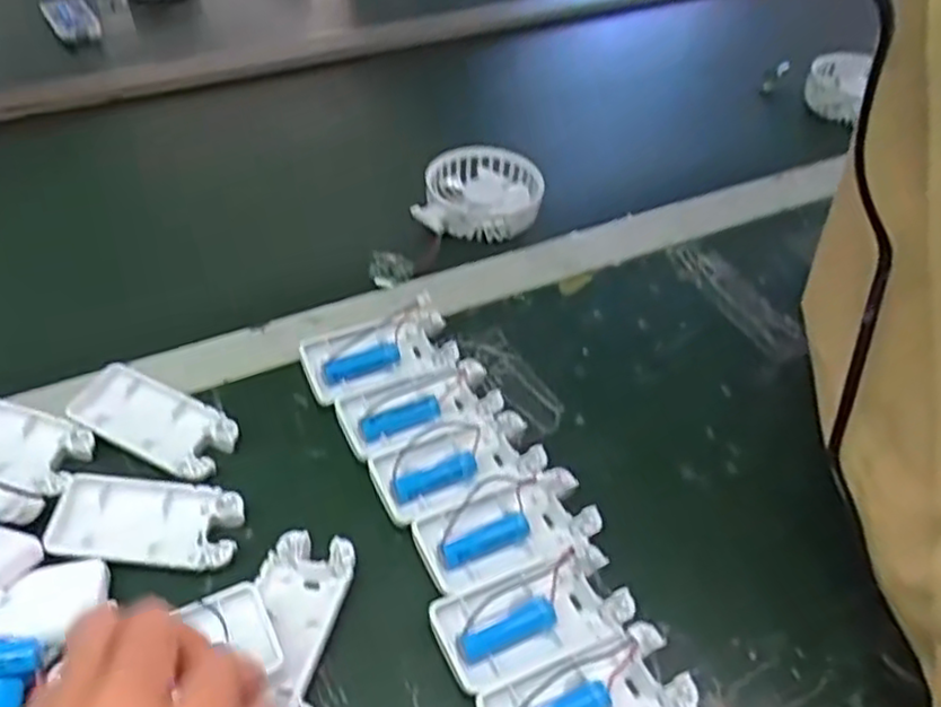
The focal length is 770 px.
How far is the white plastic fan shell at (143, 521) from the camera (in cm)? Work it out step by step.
Opposite edges: (46, 526), (237, 548)
True size ~ 10.1 cm
Size in the image = sqrt((237 - 46)**2 + (548 - 526)**2) = 192 px
Depth = focal length * true size / size in the image = 770 * 10.1 / 192 = 40.5 cm
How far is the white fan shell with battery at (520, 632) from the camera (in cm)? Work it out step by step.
Opposite edges: (448, 662), (627, 591)
True size ~ 9.3 cm
Size in the image = sqrt((627 - 448)**2 + (662 - 591)**2) = 193 px
Depth = focal length * true size / size in the image = 770 * 9.3 / 193 = 37.1 cm
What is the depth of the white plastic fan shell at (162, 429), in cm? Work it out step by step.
Opposite edges: (88, 381), (231, 452)
True size ~ 9.4 cm
Size in the image = sqrt((231 - 88)**2 + (452 - 381)**2) = 160 px
Depth = focal length * true size / size in the image = 770 * 9.4 / 160 = 45.2 cm
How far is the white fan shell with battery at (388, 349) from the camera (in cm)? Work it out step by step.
Opposite edges: (307, 379), (445, 324)
True size ~ 9.3 cm
Size in the image = sqrt((445 - 307)**2 + (379 - 324)**2) = 149 px
Depth = focal length * true size / size in the image = 770 * 9.3 / 149 = 48.1 cm
